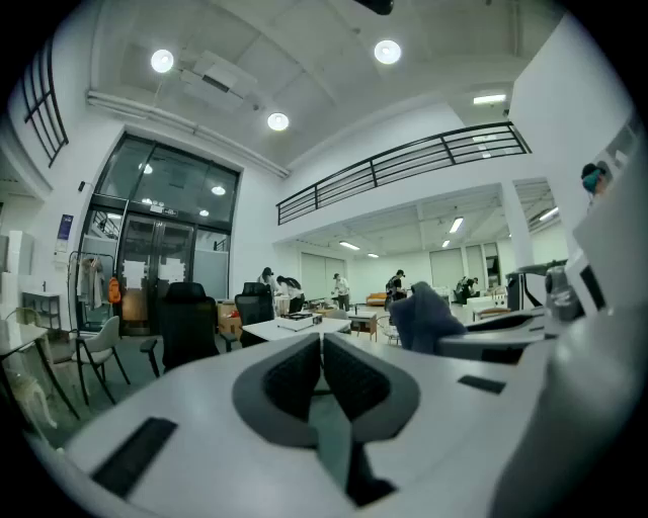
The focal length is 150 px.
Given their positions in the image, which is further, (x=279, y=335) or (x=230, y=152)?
(x=230, y=152)

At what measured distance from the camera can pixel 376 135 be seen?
9.386 ft

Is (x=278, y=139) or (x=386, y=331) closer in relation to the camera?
(x=386, y=331)

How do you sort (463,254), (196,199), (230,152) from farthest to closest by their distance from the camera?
(463,254), (230,152), (196,199)

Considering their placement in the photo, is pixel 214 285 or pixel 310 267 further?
pixel 310 267

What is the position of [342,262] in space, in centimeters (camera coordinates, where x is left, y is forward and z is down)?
(-102.5, 743.4, 19.4)

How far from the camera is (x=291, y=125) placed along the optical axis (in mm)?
3185

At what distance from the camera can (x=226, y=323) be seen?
8.517 feet

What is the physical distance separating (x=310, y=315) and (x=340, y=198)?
109.67 inches

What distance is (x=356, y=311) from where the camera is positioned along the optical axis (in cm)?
276.3

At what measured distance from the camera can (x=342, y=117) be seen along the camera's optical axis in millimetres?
2946

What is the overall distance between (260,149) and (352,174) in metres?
2.934

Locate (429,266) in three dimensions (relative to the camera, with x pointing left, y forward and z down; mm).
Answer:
(-4511, 5613, 335)

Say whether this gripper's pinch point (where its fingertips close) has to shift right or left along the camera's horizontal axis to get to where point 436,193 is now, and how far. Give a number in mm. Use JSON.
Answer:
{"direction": "right", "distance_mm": 1796}

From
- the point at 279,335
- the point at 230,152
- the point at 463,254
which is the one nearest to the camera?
the point at 279,335

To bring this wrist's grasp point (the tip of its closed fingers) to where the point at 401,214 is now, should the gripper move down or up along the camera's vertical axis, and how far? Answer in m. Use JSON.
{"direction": "up", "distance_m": 1.080}

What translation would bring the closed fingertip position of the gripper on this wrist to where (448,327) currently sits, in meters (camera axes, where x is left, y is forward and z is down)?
(-0.115, 0.006, 0.014)

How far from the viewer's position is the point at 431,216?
10.032 feet

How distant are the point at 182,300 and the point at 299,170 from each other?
4667mm

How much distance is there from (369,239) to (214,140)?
5.532 m

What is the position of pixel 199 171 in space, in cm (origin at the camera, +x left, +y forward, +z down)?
(325.6, 311.1, -233.8)

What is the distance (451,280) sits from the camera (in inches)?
207.24

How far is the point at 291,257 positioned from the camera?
4950 mm

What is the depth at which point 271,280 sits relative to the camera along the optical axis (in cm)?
322.5

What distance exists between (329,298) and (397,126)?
6131 millimetres

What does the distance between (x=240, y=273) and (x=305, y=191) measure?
109.40 inches

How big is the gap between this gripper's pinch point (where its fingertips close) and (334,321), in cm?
137.0
